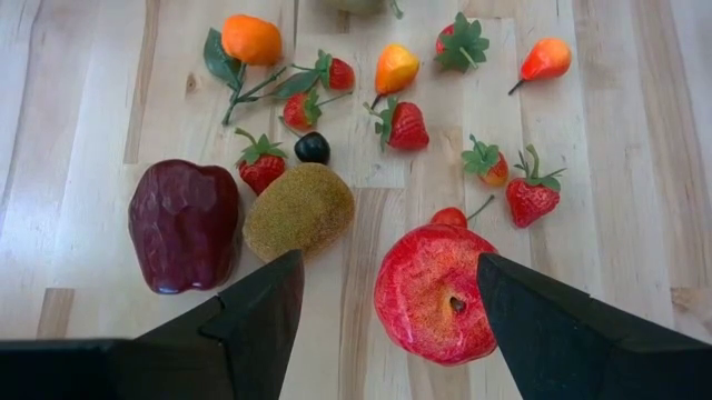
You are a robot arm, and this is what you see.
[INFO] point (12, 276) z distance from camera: 26.5 cm
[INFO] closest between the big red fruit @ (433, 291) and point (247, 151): The big red fruit @ (433, 291)
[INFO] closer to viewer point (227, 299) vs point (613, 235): Point (227, 299)
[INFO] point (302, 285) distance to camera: 10.4 cm
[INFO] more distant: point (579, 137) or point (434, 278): Point (579, 137)
